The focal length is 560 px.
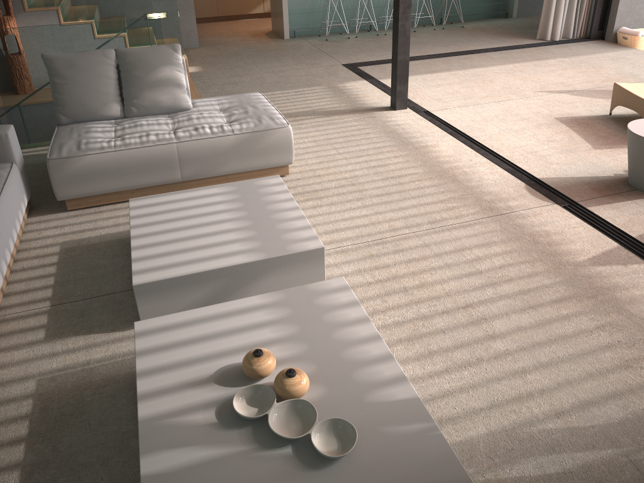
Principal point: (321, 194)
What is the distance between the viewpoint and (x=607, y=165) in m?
4.10

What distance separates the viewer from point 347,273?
2931mm

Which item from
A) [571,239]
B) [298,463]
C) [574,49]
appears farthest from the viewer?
[574,49]

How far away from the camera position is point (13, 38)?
4298mm

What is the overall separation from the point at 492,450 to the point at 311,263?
1.15 m

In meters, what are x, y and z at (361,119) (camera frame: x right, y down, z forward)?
(0.36, -0.69, 5.10)

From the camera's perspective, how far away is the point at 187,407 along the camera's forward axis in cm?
184

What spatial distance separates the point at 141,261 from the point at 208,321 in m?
0.60

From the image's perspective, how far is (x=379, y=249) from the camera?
313cm

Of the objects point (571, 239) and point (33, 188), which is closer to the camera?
point (571, 239)

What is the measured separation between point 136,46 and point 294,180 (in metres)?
1.85

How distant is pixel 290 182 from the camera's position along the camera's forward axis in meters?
3.95

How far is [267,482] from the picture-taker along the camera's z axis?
159 cm

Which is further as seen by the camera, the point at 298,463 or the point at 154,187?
the point at 154,187

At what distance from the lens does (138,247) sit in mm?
2749

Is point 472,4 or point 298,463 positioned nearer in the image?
point 298,463

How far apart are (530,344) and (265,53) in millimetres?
6087

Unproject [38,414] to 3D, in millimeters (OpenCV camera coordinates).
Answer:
(-1099, 849, 2152)

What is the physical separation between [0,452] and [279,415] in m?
1.06

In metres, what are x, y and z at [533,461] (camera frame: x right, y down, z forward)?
(0.73, 0.91, 1.91)

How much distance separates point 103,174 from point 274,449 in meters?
2.42

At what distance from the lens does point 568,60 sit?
6.91 metres

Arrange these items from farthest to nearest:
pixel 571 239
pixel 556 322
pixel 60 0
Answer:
pixel 60 0 > pixel 571 239 > pixel 556 322
